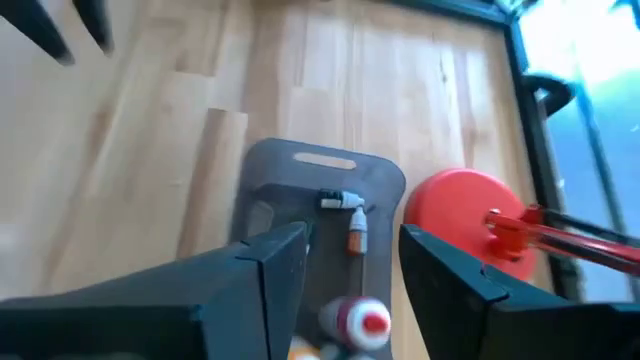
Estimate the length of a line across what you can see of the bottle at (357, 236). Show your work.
Real size ~ 4.8 cm
Endpoints: (357, 207), (357, 254)
Size in pixels = 254 - 207 = 47 px
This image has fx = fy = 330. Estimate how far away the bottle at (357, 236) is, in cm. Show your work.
Depth = focal length * real size / size in pixels = 330 * 4.8 / 47 = 33.7 cm
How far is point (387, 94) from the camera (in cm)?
41.3
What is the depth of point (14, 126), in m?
0.300
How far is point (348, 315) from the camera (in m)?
0.229
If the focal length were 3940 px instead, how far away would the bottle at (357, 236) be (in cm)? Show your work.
Depth = focal length * real size / size in pixels = 3940 * 4.8 / 47 = 402.4 cm
